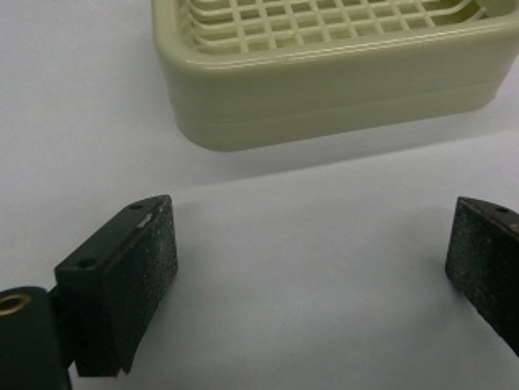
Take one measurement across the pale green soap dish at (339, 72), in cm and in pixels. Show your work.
Physical span ≈ 11.1 cm
Edges: (166, 76), (505, 76)
Apparent span = 505 − 166 = 339 px
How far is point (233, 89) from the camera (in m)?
0.100
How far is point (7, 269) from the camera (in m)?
0.101
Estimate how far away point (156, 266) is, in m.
0.078
